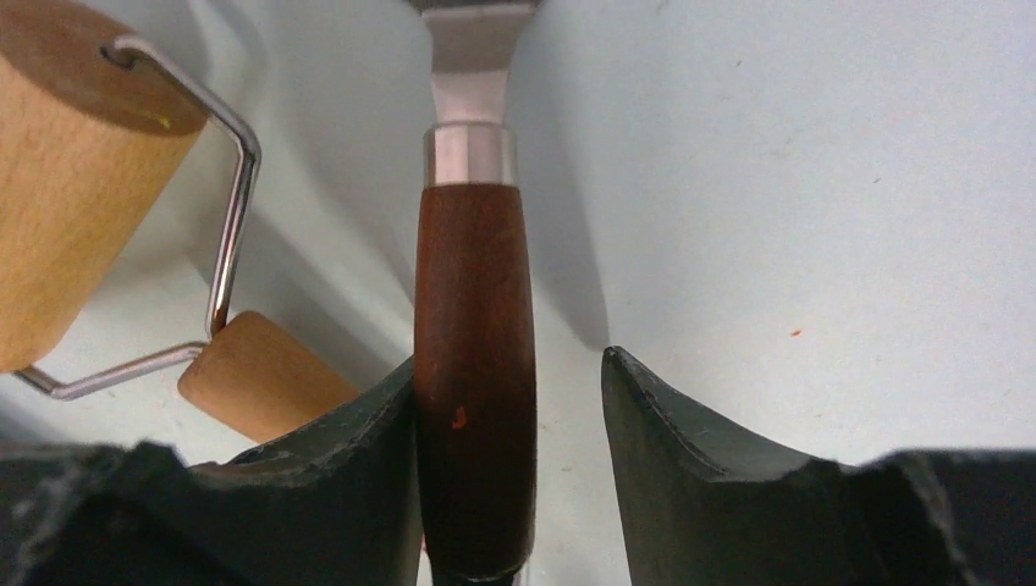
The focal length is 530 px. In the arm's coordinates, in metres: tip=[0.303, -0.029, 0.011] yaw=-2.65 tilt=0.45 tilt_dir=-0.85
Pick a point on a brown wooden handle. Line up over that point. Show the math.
Brown wooden handle: pixel (473, 329)
Spot straight below the gripper: (519, 357)
Gap right in the picture ≈ -0.004 m
Gap up in the picture ≈ 0.028 m
Picture right, in the arm's axes = (cos(yaw), sin(yaw)) = (cos(-2.65), sin(-2.65)) = (-0.882, -0.472)
Picture up, in the arm's axes = (-sin(yaw), cos(yaw)) = (0.472, -0.882)
Move = gap right · picture right + gap up · picture up = -0.004 · (-0.882, -0.472) + 0.028 · (0.472, -0.882) = (0.017, -0.023) m
New position = tip + move = (0.303, -0.029) + (0.017, -0.023) = (0.320, -0.052) m
Length of the move = √(0.017² + (-0.023)²) = 0.029 m
Lined up before the move (within 0.02 m)? 0.029 ≥ 0.02, so no
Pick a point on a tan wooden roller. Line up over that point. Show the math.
Tan wooden roller: pixel (102, 125)
Spot straight below the gripper: (519, 357)
Gap right in the picture ≈ -0.077 m
Gap up in the picture ≈ 0.068 m
Picture right, in the arm's axes = (cos(yaw), sin(yaw)) = (cos(-2.65), sin(-2.65)) = (-0.882, -0.472)
Picture up, in the arm's axes = (-sin(yaw), cos(yaw)) = (0.472, -0.882)
Move = gap right · picture right + gap up · picture up = -0.077 · (-0.882, -0.472) + 0.068 · (0.472, -0.882) = (0.100, -0.024) m
New position = tip + move = (0.303, -0.029) + (0.100, -0.024) = (0.403, -0.053) m
Length of the move = √(0.100² + (-0.024)²) = 0.103 m
Lined up before the move (within 0.02 m)? 0.103 ≥ 0.02, so no
